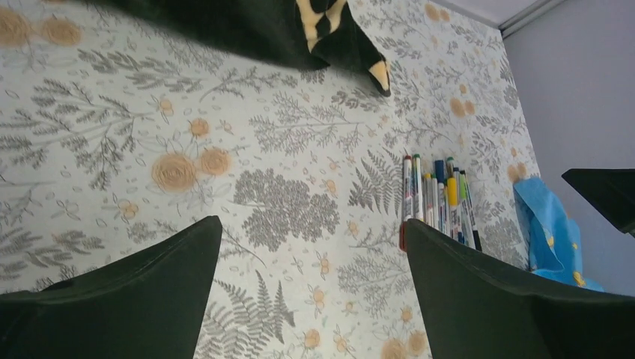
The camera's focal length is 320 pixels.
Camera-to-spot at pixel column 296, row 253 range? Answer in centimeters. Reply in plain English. 35.3 cm, roughly.
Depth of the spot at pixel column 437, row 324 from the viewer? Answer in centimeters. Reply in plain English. I'd say 10.9 cm.
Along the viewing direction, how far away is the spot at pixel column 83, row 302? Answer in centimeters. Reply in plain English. Approximately 6.1 cm.
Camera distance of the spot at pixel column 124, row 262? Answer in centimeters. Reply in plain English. Looks like 9.2 cm.
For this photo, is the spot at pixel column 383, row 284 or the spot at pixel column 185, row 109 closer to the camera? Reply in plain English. The spot at pixel column 185, row 109, I think.
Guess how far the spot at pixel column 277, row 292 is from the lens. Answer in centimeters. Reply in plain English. The camera is 33.1 cm from the spot at pixel column 277, row 292.
